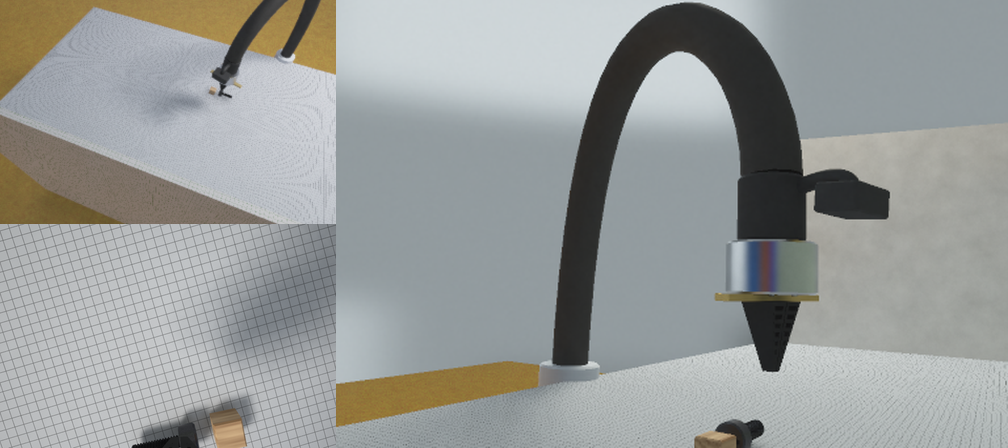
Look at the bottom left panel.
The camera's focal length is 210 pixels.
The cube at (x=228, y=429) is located 0.07 m from the end effector's fingertips.
